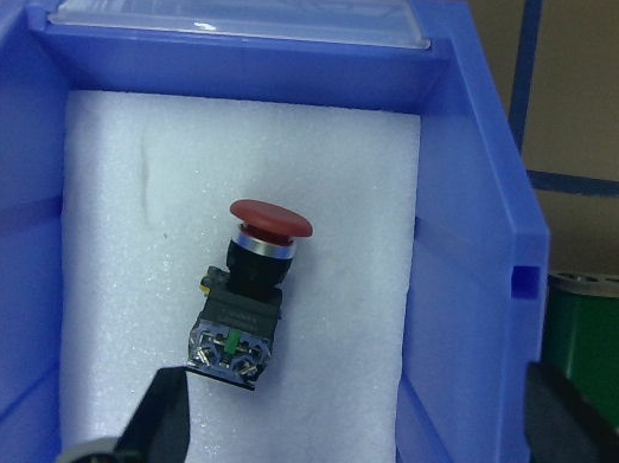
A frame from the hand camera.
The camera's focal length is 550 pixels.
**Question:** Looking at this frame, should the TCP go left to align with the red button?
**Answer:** Yep

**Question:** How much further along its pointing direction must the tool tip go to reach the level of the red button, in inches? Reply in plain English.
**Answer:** Roughly 3.1 in.

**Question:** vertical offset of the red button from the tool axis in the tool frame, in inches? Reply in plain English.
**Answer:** Jog 1.3 in up.

